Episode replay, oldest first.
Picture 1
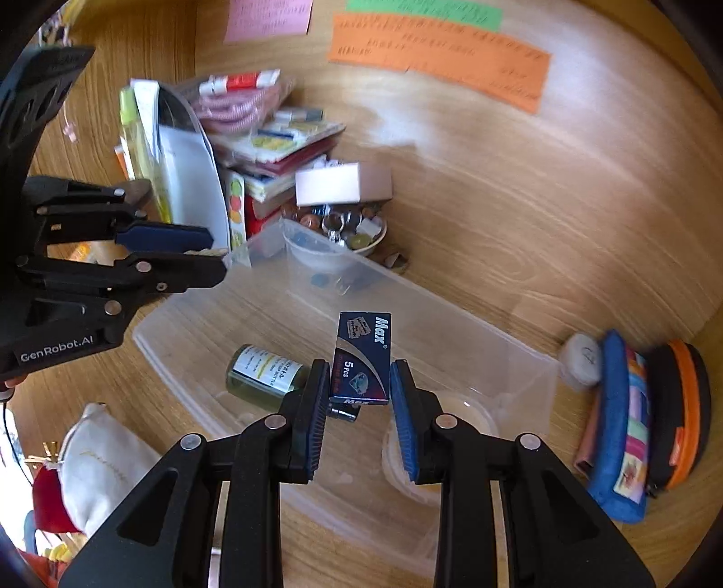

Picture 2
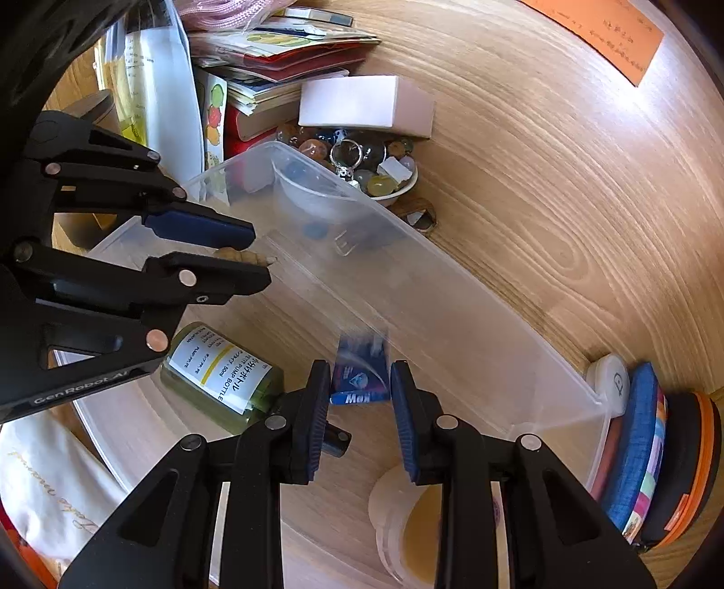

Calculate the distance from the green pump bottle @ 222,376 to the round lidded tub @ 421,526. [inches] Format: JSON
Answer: {"value_in": 3.9}
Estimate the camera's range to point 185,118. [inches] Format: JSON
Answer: {"value_in": 5.8}
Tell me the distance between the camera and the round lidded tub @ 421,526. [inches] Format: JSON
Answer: {"value_in": 2.9}
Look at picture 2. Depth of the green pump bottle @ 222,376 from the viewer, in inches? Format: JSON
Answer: {"value_in": 4.2}
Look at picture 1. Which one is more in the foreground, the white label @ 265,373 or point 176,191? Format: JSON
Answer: {"value": "white label @ 265,373"}
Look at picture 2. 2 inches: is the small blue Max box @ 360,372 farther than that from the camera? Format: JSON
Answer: {"value": true}
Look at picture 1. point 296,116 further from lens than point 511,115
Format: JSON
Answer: {"value": true}
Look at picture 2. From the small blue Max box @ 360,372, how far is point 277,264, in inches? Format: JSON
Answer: {"value_in": 4.2}
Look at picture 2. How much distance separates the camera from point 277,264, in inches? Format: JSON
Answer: {"value_in": 7.5}
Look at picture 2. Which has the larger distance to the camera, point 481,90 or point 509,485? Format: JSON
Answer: {"value": "point 481,90"}
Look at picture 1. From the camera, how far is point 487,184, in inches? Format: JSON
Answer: {"value_in": 8.9}
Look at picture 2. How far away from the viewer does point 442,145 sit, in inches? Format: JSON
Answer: {"value_in": 7.5}
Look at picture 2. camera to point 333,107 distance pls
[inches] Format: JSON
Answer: {"value_in": 5.7}
